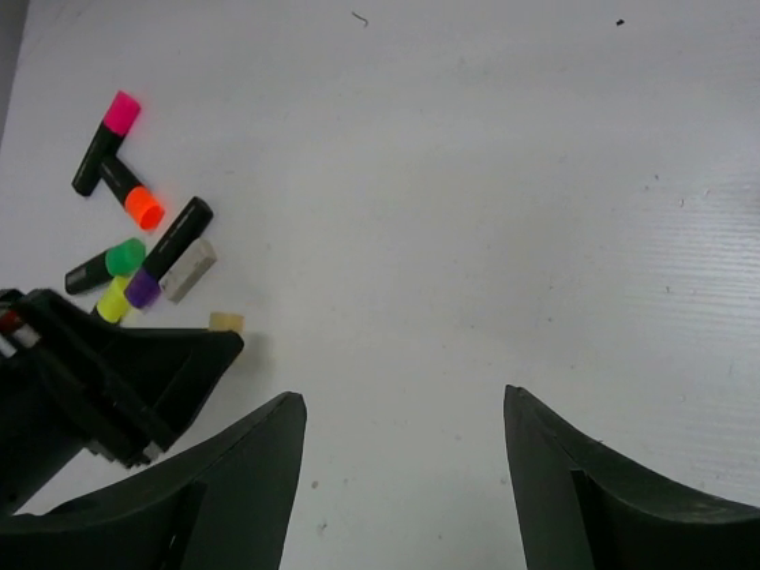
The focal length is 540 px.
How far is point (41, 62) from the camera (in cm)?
59.6
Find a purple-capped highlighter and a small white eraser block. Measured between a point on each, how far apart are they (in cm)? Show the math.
Purple-capped highlighter: pixel (197, 214), depth: about 42.2 cm
Small white eraser block: pixel (199, 258), depth: about 41.4 cm
Difference across the image: about 3.6 cm
Depth difference = 42.2 - 41.4 = 0.8 cm
Distance = sqrt(difference across the image^2 + depth difference^2) = sqrt(3.6^2 + 0.8^2) = 3.7 cm
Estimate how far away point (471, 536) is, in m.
0.30
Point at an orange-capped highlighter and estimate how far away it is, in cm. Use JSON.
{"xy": [139, 203], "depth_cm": 45.2}
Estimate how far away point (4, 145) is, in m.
0.61
